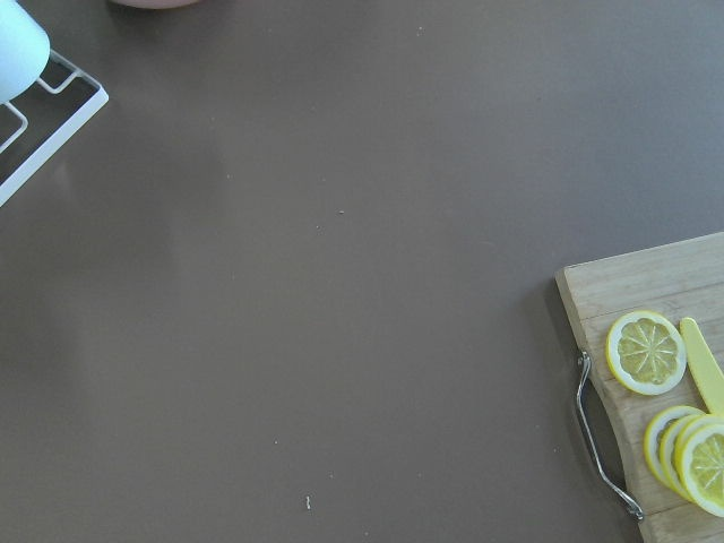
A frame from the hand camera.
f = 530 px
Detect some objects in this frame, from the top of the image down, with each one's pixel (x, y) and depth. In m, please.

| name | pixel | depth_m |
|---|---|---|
| light blue cup | [24, 45] | 0.310 |
| wooden cutting board | [678, 281] | 0.390 |
| lemon slice | [646, 353] | 0.369 |
| lemon slice | [660, 423] | 0.355 |
| lemon slice | [669, 437] | 0.347 |
| lemon slice | [701, 462] | 0.335 |

